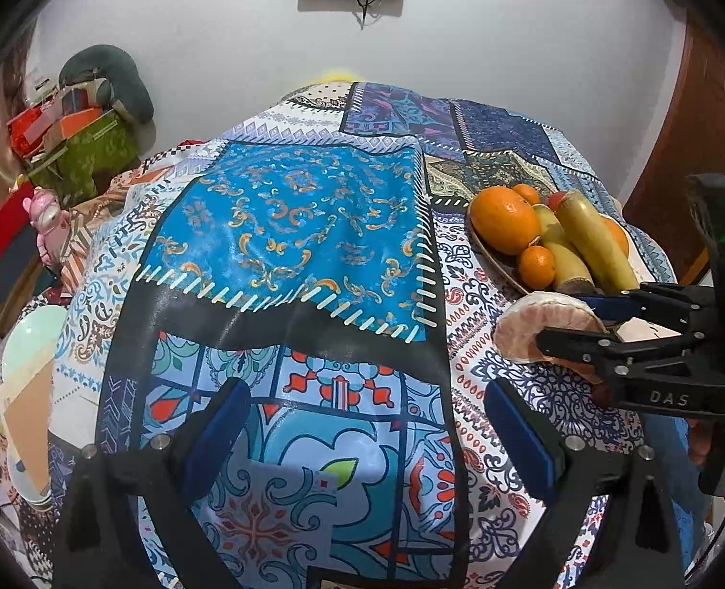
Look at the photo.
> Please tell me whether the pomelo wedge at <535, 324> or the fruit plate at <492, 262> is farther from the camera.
fruit plate
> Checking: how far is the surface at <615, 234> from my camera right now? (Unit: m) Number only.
0.191
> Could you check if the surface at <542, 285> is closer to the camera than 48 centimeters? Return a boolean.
true
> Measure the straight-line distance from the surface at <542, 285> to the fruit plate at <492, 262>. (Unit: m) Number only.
0.044
